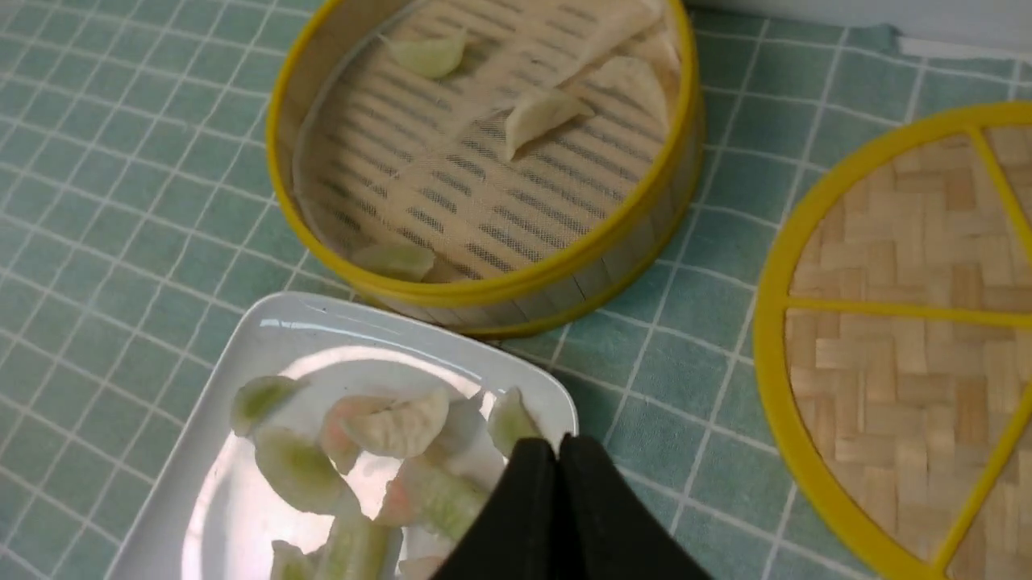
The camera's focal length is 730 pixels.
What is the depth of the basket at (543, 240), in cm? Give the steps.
Actual span ≈ 24.3 cm
Edge pixels: (270, 169), (700, 169)
Apparent span = 700 − 270 = 430 px
Distance from the camera = focal length × actual span ÷ apparent span = 730 × 24.3 ÷ 430 = 41.3 cm
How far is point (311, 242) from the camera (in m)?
0.39
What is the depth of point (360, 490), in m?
0.41
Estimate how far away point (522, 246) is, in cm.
41.5
